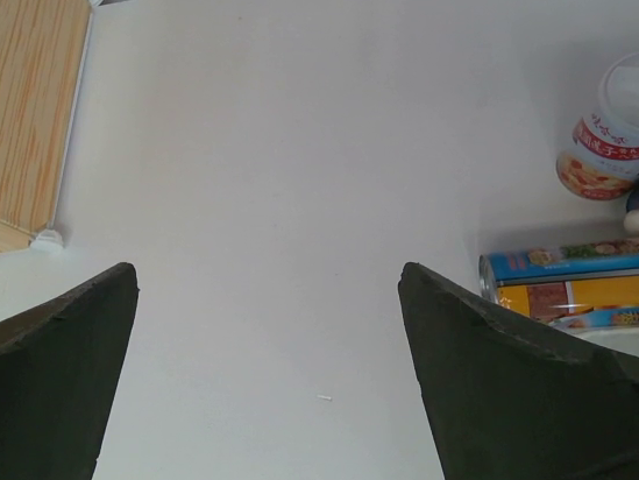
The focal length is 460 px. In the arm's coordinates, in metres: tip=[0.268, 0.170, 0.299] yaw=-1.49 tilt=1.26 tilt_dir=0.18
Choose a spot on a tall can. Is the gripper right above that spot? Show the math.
Tall can: pixel (598, 164)
Spot straight below the gripper: (360, 345)
Error right in the picture ≈ 0.199 m
Error up in the picture ≈ 0.126 m
Picture right, in the arm's axes = (cos(yaw), sin(yaw)) = (cos(-1.49), sin(-1.49)) = (0.081, -0.997)
Picture up, in the arm's axes = (-sin(yaw), cos(yaw)) = (0.997, 0.081)
Move = error right × picture right + error up × picture up = 0.199 × (0.081, -0.997) + 0.126 × (0.997, 0.081) = (0.142, -0.188) m
New position = tip + move = (0.268, 0.170) + (0.142, -0.188) = (0.410, -0.018) m
Distance to move = √(0.142² + (-0.188)²) = 0.236 m
Lined up (within 0.02 m)? 0.236 ≥ 0.02, so no
